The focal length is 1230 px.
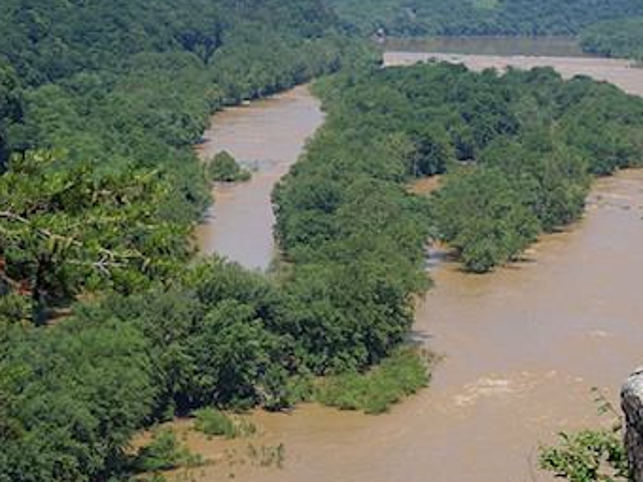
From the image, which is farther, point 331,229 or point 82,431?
point 331,229

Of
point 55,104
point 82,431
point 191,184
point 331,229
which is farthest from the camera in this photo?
point 55,104

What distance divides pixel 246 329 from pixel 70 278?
75.9 ft

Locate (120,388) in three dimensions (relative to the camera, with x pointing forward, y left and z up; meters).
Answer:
(28.66, 4.52, -3.34)

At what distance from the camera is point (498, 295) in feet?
139

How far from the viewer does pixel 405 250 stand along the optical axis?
4153 cm

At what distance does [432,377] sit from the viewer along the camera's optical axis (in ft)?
114

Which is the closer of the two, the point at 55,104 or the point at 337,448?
the point at 337,448

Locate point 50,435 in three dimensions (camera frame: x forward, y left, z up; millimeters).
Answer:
(25765, 5448, -3935)

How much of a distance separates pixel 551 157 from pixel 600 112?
14822 mm

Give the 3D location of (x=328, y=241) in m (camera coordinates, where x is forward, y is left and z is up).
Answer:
(42.86, -0.26, 0.01)

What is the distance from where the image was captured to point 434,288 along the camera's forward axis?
43564 millimetres

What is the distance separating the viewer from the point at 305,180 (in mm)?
48903

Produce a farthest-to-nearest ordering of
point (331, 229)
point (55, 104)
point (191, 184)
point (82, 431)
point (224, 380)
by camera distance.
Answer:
point (55, 104) > point (191, 184) > point (331, 229) > point (224, 380) > point (82, 431)

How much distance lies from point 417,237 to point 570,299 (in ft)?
18.9

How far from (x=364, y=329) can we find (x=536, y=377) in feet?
16.5

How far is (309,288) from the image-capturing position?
35.7m

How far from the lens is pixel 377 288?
117 ft

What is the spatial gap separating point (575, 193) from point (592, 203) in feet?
12.9

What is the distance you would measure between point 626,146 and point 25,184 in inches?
2341

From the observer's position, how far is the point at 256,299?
3462 cm

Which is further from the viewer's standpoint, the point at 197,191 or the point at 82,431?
the point at 197,191

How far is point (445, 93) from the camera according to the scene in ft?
241
